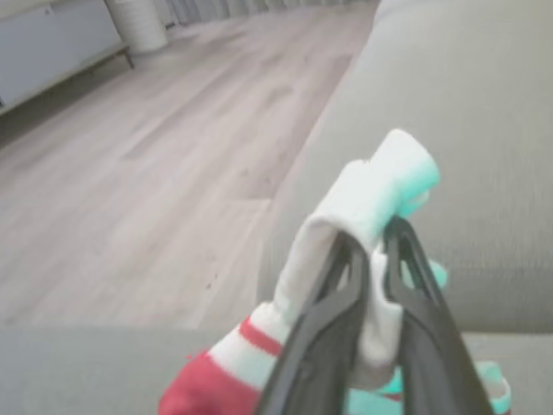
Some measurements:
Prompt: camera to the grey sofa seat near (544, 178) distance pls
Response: 44.6 cm.

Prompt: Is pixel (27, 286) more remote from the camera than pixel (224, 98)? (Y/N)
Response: N.

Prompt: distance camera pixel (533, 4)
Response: 97.9 cm.

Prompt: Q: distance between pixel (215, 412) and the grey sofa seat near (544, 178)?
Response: 45.5 cm.

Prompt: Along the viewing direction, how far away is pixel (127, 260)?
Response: 122.8 cm.

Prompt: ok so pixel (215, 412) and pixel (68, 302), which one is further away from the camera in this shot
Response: Pixel (68, 302).

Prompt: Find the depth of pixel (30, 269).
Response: 132.9 cm.

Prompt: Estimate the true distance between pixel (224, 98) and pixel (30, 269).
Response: 106.5 cm.

